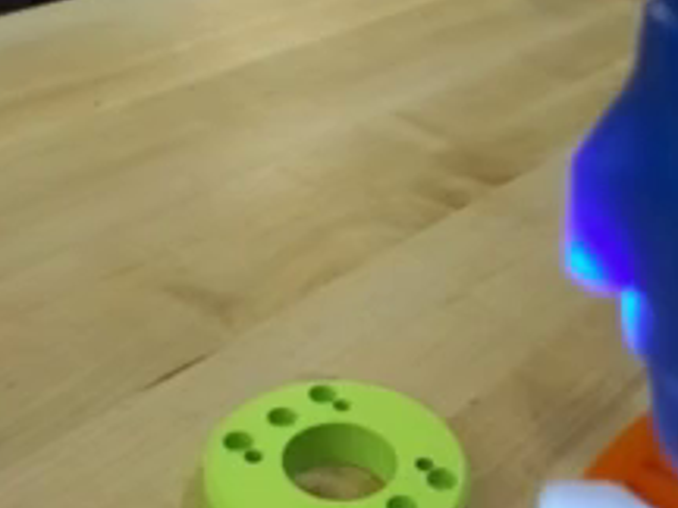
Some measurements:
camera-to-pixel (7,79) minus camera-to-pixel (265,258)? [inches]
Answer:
5.4 inches
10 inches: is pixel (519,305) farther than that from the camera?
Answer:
yes
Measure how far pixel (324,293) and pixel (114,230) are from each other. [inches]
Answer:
4.1 inches
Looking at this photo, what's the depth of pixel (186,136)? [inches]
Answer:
24.6 inches
